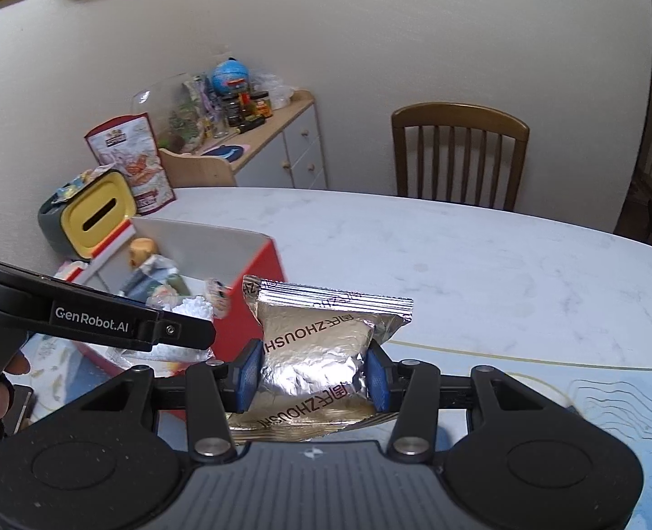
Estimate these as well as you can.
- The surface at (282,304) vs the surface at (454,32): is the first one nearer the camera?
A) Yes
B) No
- A
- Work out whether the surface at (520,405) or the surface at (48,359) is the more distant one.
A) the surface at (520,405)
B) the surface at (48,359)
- B
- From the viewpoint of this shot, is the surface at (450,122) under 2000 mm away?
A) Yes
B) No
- A
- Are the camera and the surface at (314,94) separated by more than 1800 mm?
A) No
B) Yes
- A
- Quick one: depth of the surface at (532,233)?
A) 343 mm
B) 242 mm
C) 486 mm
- C
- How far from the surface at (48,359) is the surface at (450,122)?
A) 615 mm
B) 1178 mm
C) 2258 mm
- B
